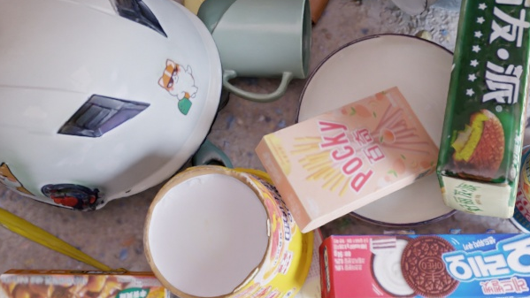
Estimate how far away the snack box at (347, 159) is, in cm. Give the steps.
Endpoints: (276, 188), (420, 121)
Actual span ≈ 13.9 cm
Apparent span = √((420 - 276)² + (188 - 121)²) = 159 px
Focal length ≈ 810 px
Depth = focal length · actual span / apparent span = 810 · 13.9 / 159 = 70.8 cm
